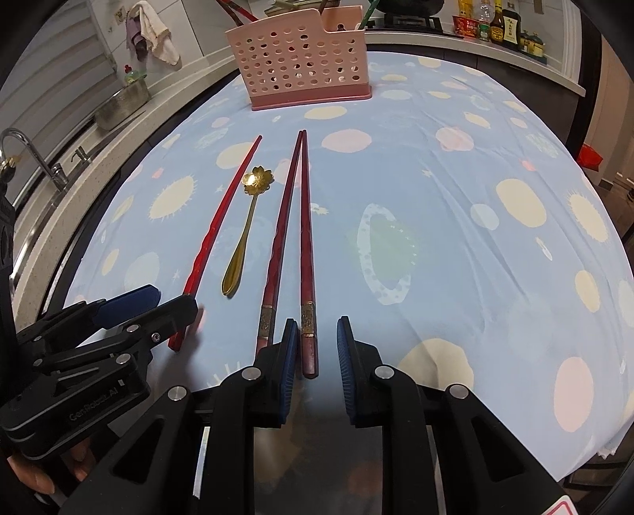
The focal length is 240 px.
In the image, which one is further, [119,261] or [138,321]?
[119,261]

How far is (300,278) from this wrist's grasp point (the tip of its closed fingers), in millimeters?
35

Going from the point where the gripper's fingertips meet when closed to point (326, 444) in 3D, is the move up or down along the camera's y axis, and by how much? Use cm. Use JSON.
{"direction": "down", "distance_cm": 4.7}

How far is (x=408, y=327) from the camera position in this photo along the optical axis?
0.385 ft

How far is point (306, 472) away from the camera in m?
0.086

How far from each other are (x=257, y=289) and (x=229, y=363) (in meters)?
0.047

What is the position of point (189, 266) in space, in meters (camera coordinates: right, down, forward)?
(-0.097, 0.000, 0.167)

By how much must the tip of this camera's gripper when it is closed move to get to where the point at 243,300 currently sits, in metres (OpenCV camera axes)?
(-0.047, -0.016, 0.014)

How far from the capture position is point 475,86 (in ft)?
0.936

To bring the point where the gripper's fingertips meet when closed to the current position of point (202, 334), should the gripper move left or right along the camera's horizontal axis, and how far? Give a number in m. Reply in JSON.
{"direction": "left", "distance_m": 0.073}

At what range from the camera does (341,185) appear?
181 mm

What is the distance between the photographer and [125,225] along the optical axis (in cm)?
22.6

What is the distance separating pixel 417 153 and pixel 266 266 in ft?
0.527

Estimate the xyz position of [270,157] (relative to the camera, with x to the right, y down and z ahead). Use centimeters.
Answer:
(-4.8, -10.7, 22.2)

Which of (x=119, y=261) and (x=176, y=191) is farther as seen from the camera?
(x=176, y=191)

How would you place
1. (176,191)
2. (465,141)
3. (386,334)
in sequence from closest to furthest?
1. (386,334)
2. (465,141)
3. (176,191)

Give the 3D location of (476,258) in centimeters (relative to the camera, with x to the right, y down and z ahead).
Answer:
(9.7, -0.5, 12.9)

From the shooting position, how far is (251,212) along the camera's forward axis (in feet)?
0.606

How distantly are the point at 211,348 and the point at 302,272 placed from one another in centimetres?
7.2

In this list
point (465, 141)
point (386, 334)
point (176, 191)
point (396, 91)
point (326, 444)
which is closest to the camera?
point (326, 444)

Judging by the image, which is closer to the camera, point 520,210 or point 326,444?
point 326,444

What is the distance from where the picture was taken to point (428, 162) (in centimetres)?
18.1

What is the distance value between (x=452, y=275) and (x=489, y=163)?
0.446 ft

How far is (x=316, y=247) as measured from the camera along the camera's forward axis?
155mm

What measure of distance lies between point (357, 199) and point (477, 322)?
0.374 ft

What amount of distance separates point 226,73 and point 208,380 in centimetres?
80.8

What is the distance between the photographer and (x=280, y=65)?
0.803 ft
